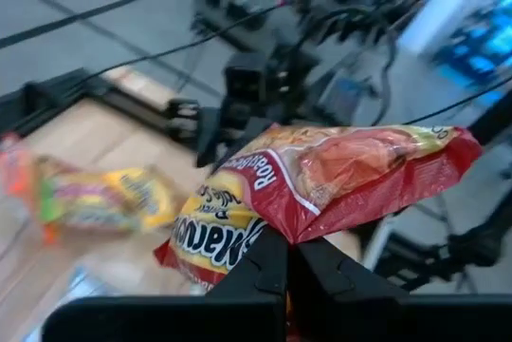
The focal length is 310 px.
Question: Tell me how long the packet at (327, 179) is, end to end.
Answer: 83 millimetres

